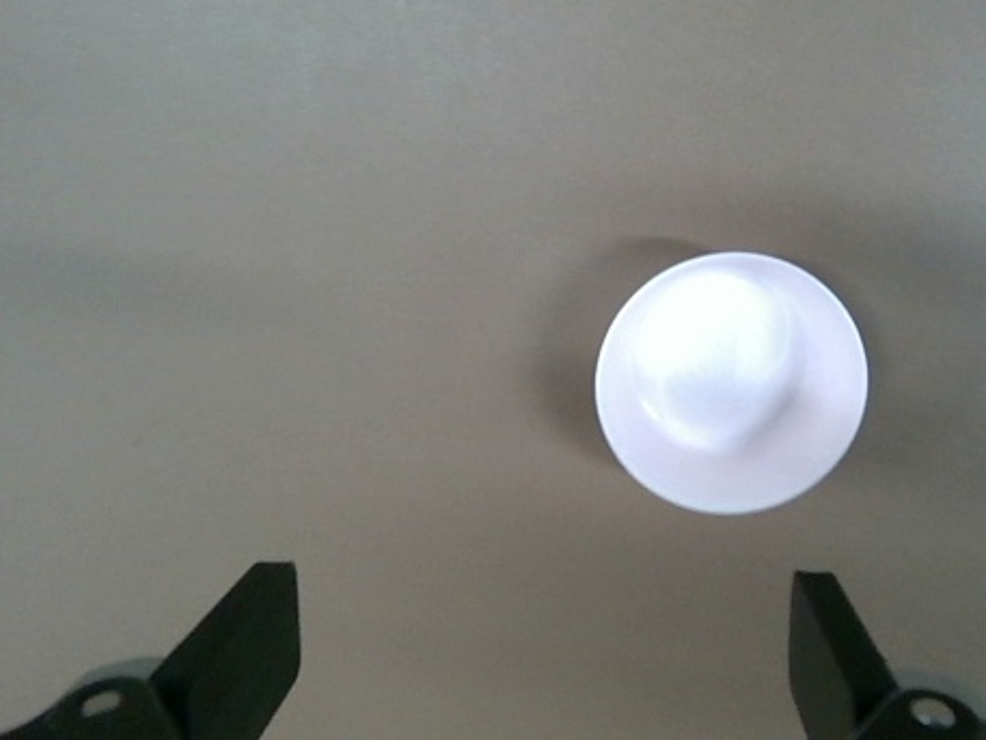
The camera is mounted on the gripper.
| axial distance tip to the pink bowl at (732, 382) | 24.5 centimetres |
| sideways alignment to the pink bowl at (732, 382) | right: 7.5 centimetres |
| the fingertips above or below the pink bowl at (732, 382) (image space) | below |
